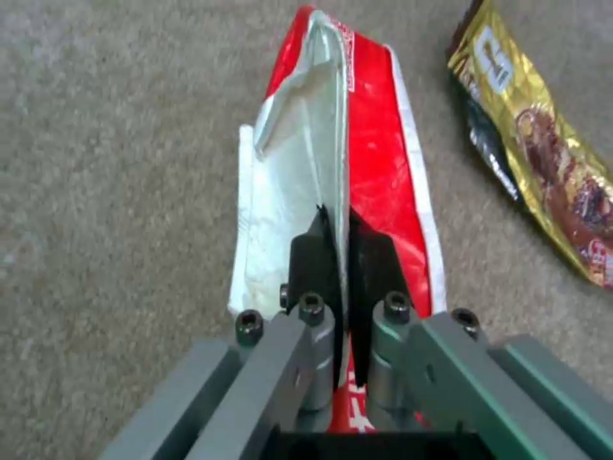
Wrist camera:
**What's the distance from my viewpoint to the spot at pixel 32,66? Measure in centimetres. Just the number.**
14.7

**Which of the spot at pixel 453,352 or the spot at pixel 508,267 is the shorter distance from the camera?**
spot at pixel 453,352

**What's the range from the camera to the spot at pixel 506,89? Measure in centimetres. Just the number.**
21.3

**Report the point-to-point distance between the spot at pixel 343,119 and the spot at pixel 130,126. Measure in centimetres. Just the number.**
10.6

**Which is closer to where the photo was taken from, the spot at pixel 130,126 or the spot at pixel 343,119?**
spot at pixel 343,119

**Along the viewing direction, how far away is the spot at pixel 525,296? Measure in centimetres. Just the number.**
19.1

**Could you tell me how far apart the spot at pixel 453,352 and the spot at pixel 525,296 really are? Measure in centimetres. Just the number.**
15.6

